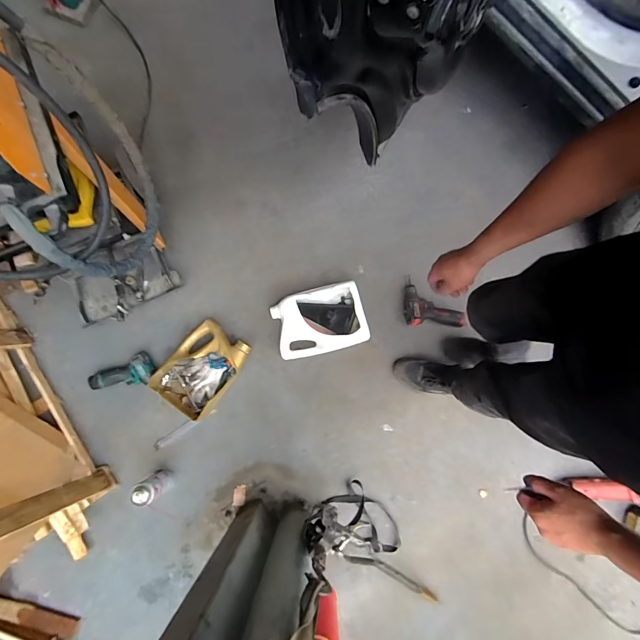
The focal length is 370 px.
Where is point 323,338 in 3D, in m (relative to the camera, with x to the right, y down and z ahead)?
(0.013, 0.059, 1.198)

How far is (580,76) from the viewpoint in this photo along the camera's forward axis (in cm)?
105.3

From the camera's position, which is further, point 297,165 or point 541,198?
point 297,165

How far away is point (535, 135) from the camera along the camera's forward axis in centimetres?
139.3

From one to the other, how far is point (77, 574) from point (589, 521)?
1.437m

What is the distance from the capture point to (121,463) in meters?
1.214

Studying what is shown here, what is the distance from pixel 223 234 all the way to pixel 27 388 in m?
0.823

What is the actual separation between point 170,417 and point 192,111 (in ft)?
3.796

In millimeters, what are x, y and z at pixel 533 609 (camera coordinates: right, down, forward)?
(655, 888, 1121)

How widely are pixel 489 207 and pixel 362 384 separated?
2.607 ft

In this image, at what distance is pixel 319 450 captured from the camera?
1.237 meters

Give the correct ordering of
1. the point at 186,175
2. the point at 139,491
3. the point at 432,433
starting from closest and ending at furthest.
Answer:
the point at 139,491 < the point at 432,433 < the point at 186,175

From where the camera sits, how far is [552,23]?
3.455 feet

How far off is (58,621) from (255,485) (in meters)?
0.707

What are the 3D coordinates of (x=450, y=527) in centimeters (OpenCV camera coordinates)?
(42.2, 66.8, 117.9)

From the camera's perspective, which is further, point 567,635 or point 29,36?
point 567,635

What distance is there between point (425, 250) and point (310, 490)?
0.917 meters

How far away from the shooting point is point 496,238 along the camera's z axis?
1.741ft

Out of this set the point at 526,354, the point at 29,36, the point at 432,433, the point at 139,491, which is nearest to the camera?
the point at 29,36

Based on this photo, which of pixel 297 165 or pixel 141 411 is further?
pixel 297 165

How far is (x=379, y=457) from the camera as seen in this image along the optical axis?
48.37 inches

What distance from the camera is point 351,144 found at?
1436 mm

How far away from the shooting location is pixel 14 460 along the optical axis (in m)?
1.063
